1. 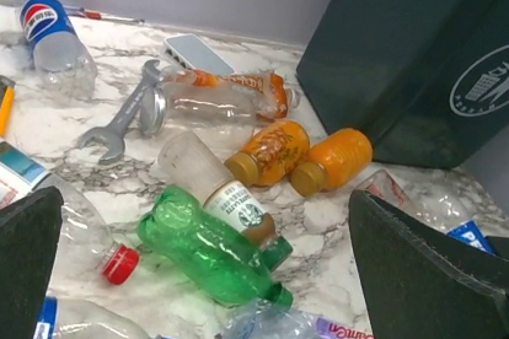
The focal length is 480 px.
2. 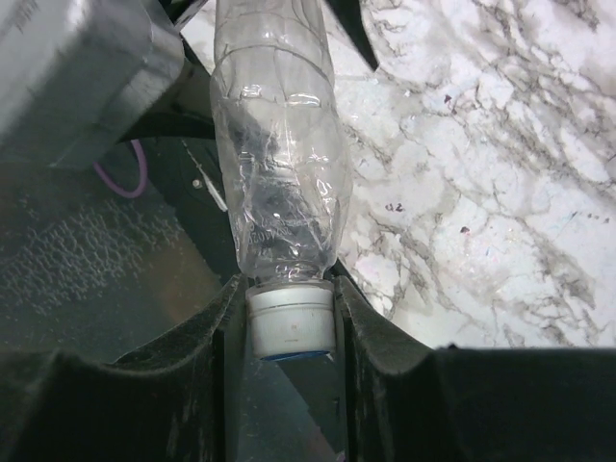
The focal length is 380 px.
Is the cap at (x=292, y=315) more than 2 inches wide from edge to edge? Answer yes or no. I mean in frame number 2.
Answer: No
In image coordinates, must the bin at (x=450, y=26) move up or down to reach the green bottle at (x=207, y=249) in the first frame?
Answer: down
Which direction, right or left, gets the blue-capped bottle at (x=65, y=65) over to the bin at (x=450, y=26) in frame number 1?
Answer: right
